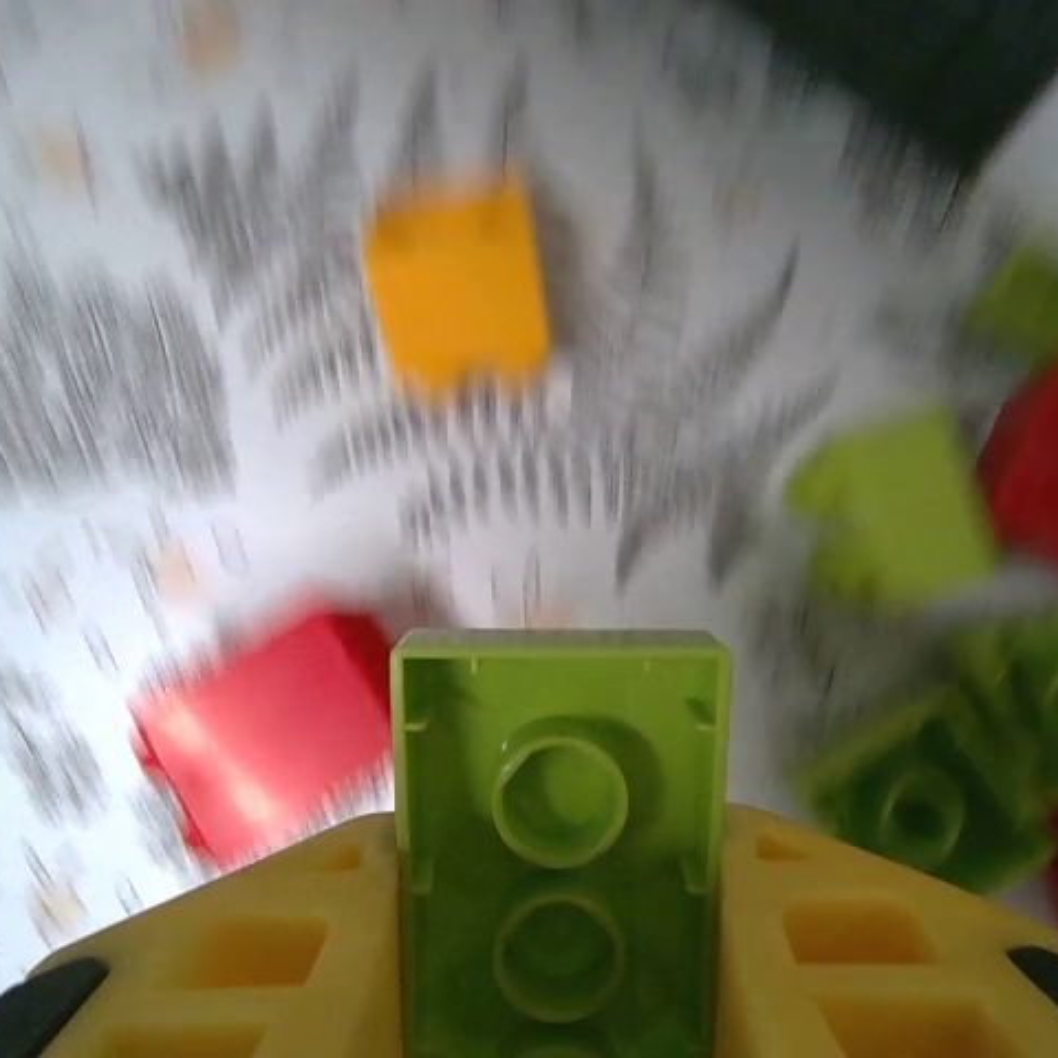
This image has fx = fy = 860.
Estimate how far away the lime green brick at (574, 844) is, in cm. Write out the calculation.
Real span: about 2.9 cm
Edge pixels: (400, 844), (719, 844)
Span in pixels = 719 - 400 = 319 px
Distance = focal length * real span / span in pixels = 860 * 2.9 / 319 = 7.8 cm
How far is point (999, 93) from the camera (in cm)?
14.1
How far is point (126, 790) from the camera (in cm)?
17.7
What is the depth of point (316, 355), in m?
0.185
